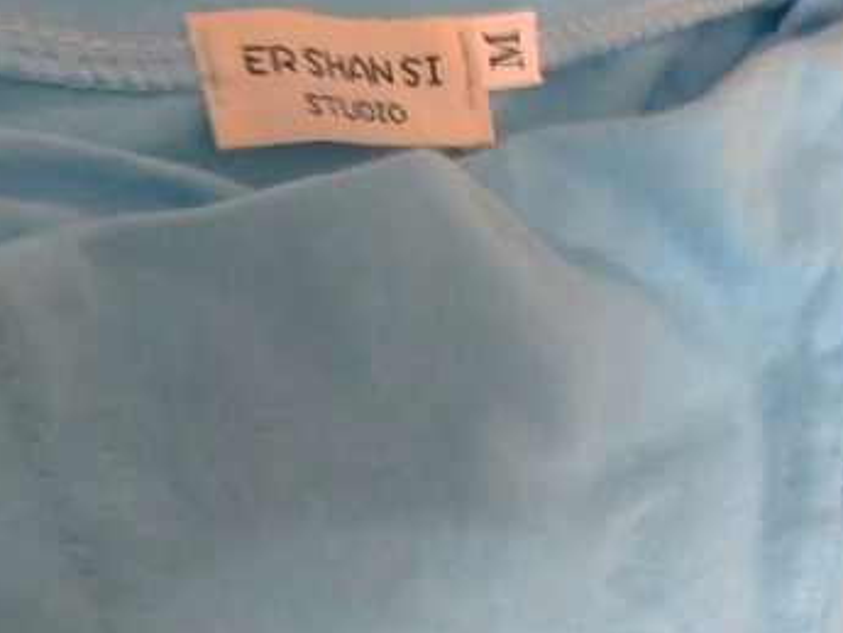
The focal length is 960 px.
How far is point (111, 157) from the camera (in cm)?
10.9
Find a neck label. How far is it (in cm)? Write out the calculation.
Location: (355, 76)
Edges: (340, 18), (340, 142)
Span in the image = 142 - 18 = 124 px
True span ≈ 1.6 cm
Depth = focal length · true span / span in the image = 960 · 1.6 / 124 = 12.4 cm
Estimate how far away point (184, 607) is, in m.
0.11
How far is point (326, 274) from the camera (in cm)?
11.9
